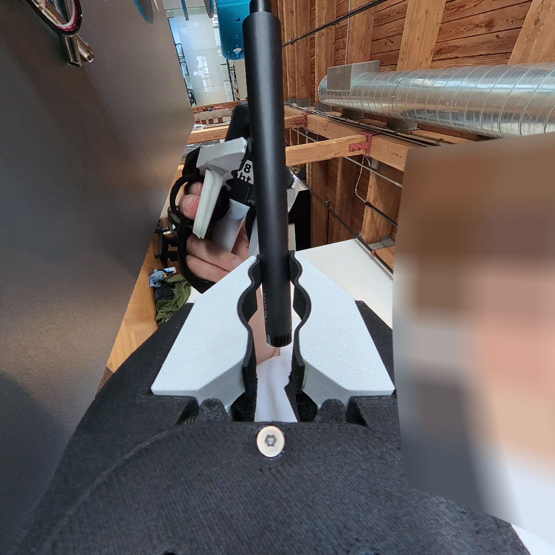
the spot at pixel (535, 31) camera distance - 1.40 m.
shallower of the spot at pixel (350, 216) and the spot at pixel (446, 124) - The spot at pixel (446, 124).
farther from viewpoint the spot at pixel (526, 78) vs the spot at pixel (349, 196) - The spot at pixel (349, 196).
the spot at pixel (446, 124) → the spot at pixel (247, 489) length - 2.40 m.
